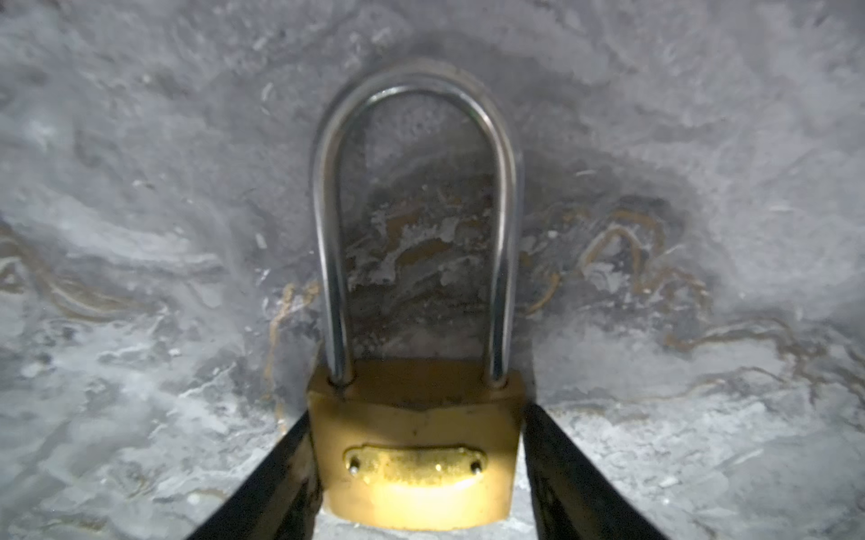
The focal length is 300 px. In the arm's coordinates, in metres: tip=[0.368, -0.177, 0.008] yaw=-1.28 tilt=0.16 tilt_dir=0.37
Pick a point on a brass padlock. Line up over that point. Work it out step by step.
Brass padlock: at (415, 449)
Going straight down, the gripper lands at: (422, 427)
Gap right in the picture ≈ -0.002 m
Gap up in the picture ≈ 0.007 m, ignoring height (the point only appears below the landing spot because of the viewpoint)
Picture right, in the arm's axes = (cos(yaw), sin(yaw)) = (cos(-1.28), sin(-1.28)) = (0.287, -0.958)
Picture up, in the arm's axes = (-sin(yaw), cos(yaw)) = (0.958, 0.287)
Move = gap right * picture right + gap up * picture up = -0.002 * (0.287, -0.958) + 0.007 * (0.958, 0.287) = (0.006, 0.004) m
Target = tip + move = (0.368, -0.177) + (0.006, 0.004) = (0.374, -0.173) m
Distance to move = sqrt(0.006^2 + 0.004^2) = 0.007 m
Lined up before moving (within 0.02 m)? 0.007 < 0.02, so yes
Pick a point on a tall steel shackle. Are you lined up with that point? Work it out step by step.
Tall steel shackle: at (417, 224)
Going straight down, the gripper lands at: (422, 427)
Gap right in the picture ≈ -0.002 m
Gap up in the picture ≈ 0.061 m
Picture right, in the arm's axes = (cos(yaw), sin(yaw)) = (cos(-1.28), sin(-1.28)) = (0.287, -0.958)
Picture up, in the arm's axes = (-sin(yaw), cos(yaw)) = (0.958, 0.287)
Move = gap right * picture right + gap up * picture up = -0.002 * (0.287, -0.958) + 0.061 * (0.958, 0.287) = (0.058, 0.019) m
Target = tip + move = (0.368, -0.177) + (0.058, 0.019) = (0.426, -0.158) m
Distance to move = sqrt(0.058^2 + 0.019^2) = 0.061 m
Lined up (within 0.02 m)? 0.061 >= 0.02, so no
